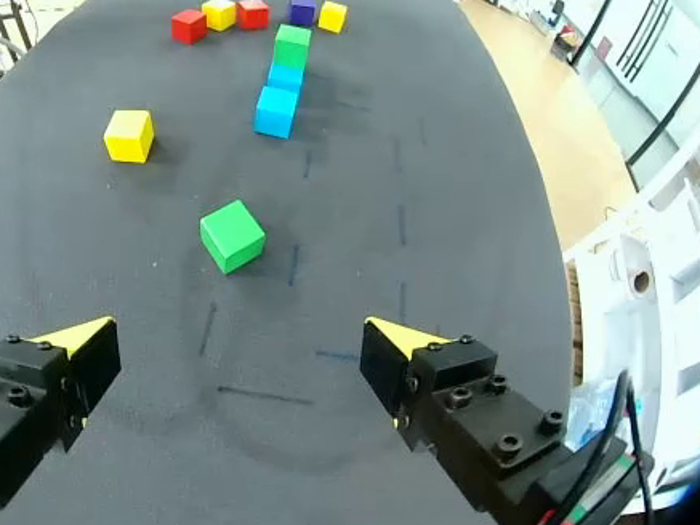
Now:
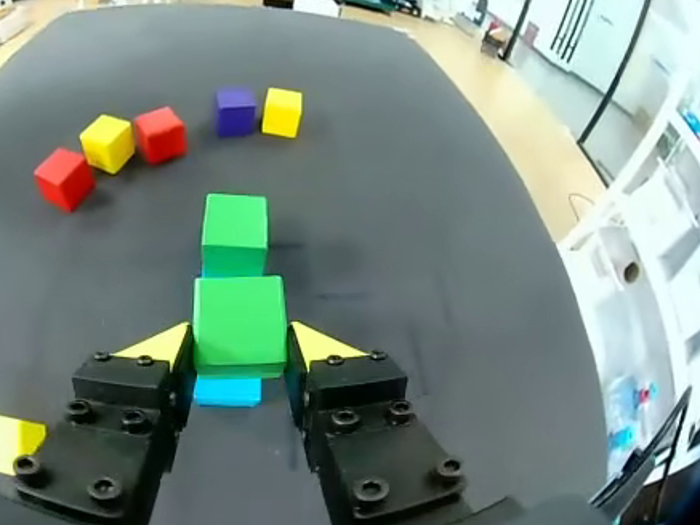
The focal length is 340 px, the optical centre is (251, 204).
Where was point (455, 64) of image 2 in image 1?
[521, 56]
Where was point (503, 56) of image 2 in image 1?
[571, 62]
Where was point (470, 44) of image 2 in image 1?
[541, 42]
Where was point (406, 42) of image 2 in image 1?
[447, 2]
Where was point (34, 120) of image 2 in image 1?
[160, 1]
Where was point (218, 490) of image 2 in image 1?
[255, 178]
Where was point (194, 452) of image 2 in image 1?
[246, 155]
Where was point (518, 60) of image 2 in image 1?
[587, 70]
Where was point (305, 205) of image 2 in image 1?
[338, 63]
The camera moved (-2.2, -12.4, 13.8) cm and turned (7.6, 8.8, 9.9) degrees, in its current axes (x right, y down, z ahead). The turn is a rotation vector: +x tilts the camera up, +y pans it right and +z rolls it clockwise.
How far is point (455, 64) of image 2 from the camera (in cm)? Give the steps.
Match in image 1: (521, 56)
Lens distortion: too large to triangulate
Estimated depth ~ 247.8 cm
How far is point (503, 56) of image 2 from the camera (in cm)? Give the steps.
Match in image 1: (571, 62)
Lens distortion: too large to triangulate
Estimated depth ~ 297.9 cm
